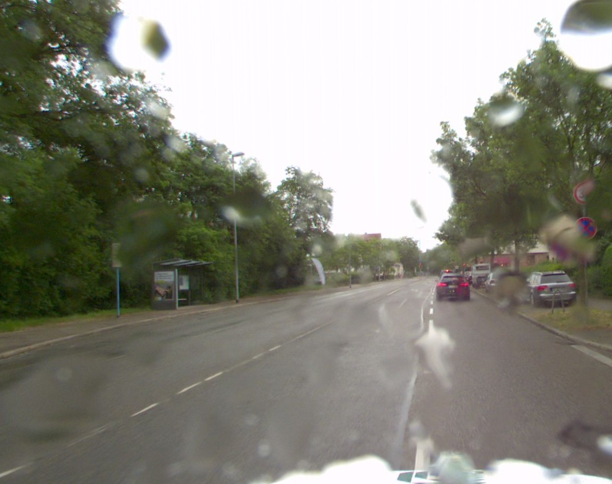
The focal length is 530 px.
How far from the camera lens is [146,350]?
1329 cm

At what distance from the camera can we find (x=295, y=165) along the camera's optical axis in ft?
177

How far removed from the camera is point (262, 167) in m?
45.7

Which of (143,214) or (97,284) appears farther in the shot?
(143,214)

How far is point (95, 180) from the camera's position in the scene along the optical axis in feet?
116

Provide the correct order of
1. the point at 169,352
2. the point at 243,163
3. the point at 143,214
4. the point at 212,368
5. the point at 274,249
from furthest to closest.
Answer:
the point at 274,249
the point at 243,163
the point at 143,214
the point at 169,352
the point at 212,368

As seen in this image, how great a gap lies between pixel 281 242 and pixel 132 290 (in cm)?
1645

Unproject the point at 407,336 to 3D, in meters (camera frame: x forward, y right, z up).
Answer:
(12.54, 2.51, -2.25)

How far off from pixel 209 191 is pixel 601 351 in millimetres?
38040

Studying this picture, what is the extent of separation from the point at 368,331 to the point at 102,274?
21.1m

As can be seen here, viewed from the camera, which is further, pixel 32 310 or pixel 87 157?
pixel 87 157

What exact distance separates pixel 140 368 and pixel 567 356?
7.68 m

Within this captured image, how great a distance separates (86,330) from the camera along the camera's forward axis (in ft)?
69.0

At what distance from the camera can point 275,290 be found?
52.8m

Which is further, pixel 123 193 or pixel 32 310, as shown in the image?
pixel 123 193

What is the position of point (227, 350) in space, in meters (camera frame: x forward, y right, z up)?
(11.71, -1.51, -2.28)

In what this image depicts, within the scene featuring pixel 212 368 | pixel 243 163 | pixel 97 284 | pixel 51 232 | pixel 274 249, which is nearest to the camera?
pixel 212 368

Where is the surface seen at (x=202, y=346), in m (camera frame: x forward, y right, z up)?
(13.15, -2.25, -2.44)

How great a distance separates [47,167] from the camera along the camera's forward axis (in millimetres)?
22287

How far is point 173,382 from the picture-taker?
27.6 feet

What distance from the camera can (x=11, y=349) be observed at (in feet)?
52.2

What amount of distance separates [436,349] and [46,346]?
38.4 feet

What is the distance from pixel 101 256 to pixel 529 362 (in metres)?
25.6
